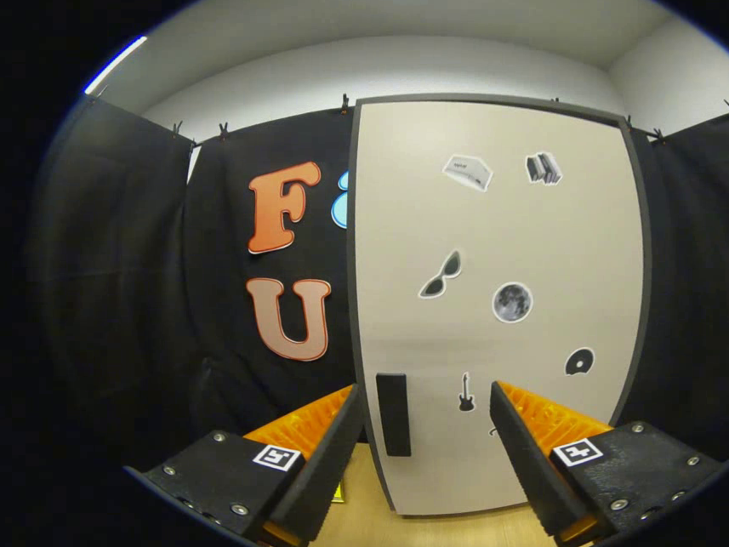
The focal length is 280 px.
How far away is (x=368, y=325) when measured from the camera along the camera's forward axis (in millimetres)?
270

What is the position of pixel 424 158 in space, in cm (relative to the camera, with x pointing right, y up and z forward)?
(5.3, 12.8, 24.5)

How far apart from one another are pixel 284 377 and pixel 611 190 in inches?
35.66

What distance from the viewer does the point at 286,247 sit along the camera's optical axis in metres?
0.77

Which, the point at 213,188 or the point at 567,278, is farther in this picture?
the point at 213,188

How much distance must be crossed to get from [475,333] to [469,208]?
0.13 metres

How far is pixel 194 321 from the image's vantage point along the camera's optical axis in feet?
2.69

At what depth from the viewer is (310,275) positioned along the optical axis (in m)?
0.75

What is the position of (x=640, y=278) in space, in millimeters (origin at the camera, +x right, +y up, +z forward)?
(275, -7, 178)

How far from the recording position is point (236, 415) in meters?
0.79

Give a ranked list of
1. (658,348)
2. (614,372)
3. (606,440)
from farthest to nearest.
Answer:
(658,348), (614,372), (606,440)

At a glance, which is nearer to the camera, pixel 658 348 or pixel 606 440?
pixel 606 440

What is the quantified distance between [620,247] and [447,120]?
9.20 inches

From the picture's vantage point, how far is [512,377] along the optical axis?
0.757 ft

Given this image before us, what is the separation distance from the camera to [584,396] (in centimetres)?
20.4

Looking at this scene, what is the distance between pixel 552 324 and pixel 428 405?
0.532 ft

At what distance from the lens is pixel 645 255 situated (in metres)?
0.17

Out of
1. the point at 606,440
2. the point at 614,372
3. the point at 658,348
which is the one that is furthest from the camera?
the point at 658,348

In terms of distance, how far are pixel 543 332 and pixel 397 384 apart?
0.16 m

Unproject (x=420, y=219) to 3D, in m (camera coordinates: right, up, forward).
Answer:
(0.050, 0.057, 0.249)

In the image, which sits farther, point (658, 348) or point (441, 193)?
point (658, 348)

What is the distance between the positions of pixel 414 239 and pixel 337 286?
49.7 centimetres

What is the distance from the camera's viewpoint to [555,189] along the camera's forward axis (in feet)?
0.68
